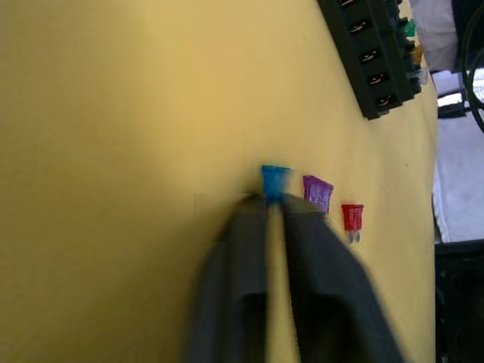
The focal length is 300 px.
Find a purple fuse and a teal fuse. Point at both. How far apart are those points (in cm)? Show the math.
Purple fuse: at (318, 193), depth ≈ 12.0 cm
Teal fuse: at (274, 182), depth ≈ 9.6 cm
Gap across the image ≈ 2.1 cm
Depth gap = 12.0 - 9.6 = 2.4 cm
Distance = √(gap across the image² + depth gap²) = √(2.1² + 2.4²) = 3.2 cm
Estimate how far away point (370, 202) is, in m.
0.174
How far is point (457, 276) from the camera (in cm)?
31.1
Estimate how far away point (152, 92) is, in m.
0.074
